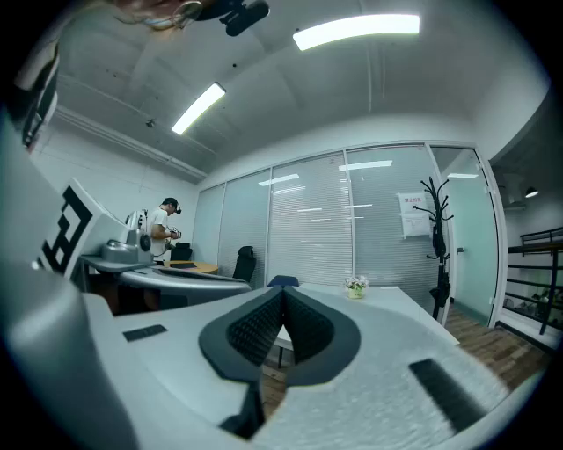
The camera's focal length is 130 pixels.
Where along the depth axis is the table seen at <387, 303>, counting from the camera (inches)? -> 26.8
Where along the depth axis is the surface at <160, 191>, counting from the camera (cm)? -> 231.5
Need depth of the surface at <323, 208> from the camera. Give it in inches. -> 58.8
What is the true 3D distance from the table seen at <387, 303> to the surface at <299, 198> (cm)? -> 139.9
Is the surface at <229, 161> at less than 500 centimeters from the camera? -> Yes.
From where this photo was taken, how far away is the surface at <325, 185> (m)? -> 1.522
